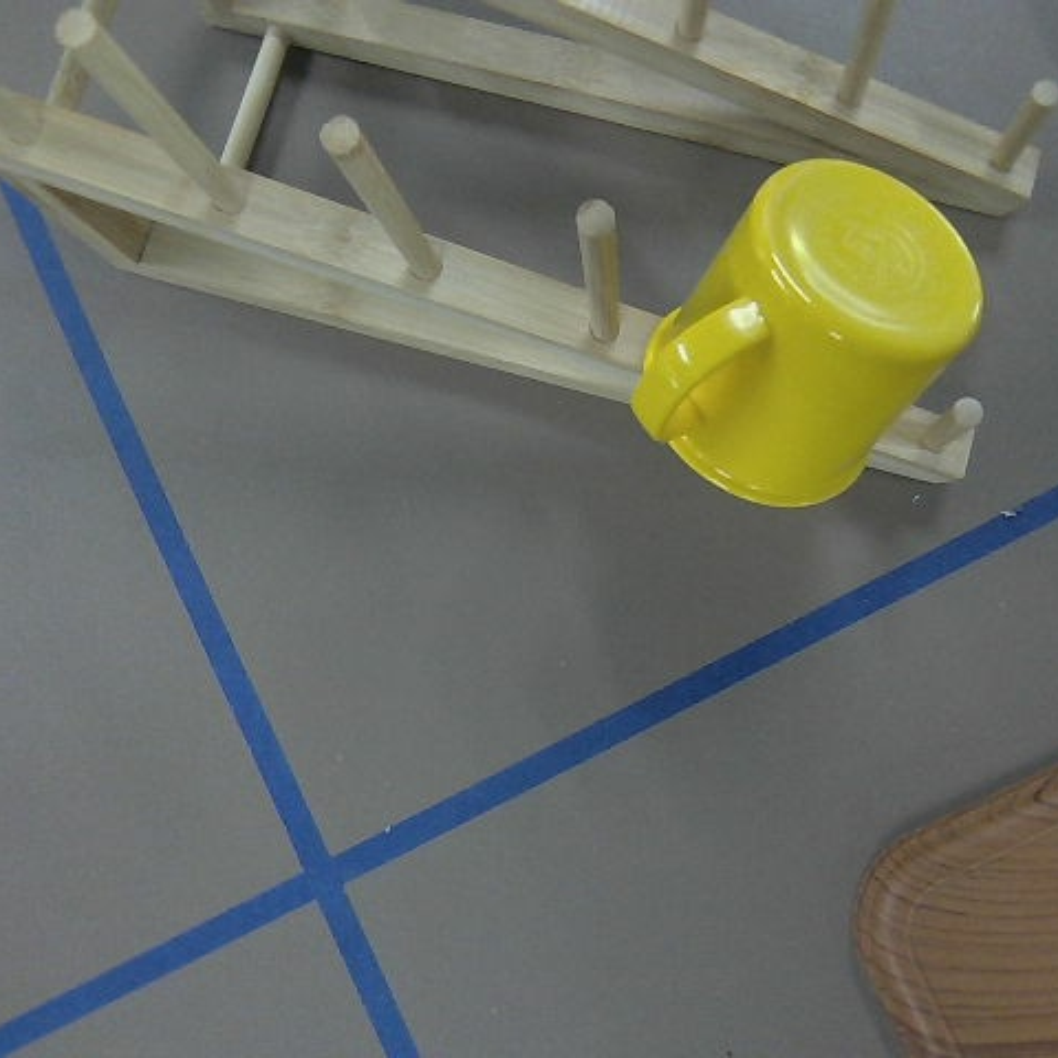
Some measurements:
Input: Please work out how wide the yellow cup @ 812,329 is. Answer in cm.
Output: 6.3 centimetres.
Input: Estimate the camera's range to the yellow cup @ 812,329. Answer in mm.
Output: 246 millimetres.
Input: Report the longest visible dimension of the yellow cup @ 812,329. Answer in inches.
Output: 3.7 inches.
